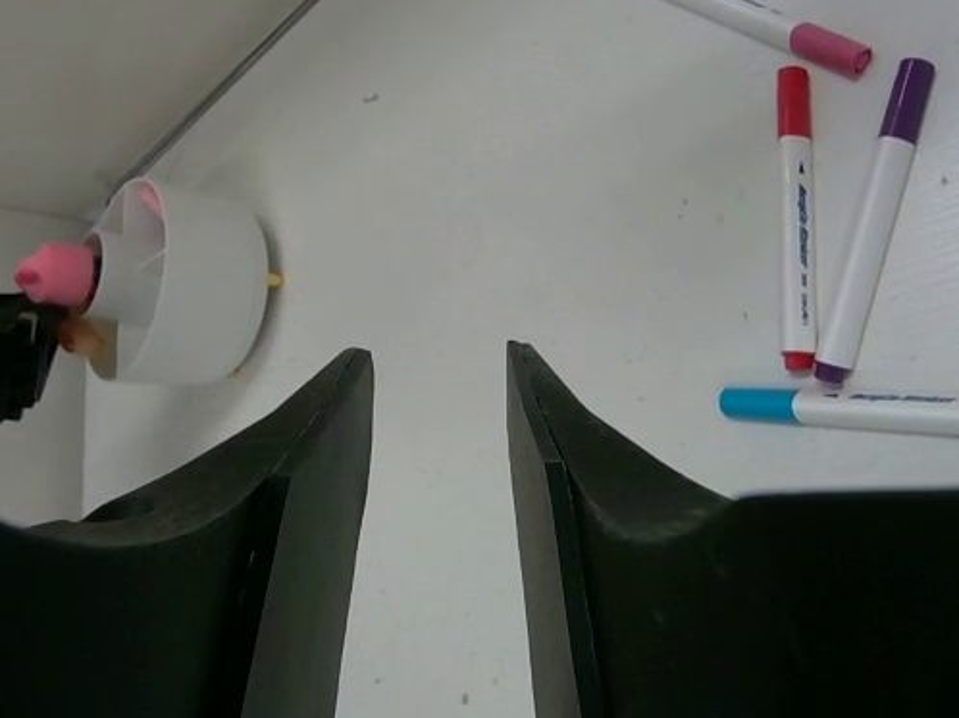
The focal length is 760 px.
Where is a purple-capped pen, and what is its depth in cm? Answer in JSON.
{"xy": [906, 112], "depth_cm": 27.5}
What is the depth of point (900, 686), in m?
0.029
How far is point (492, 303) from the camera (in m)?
0.414
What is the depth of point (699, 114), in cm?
34.3
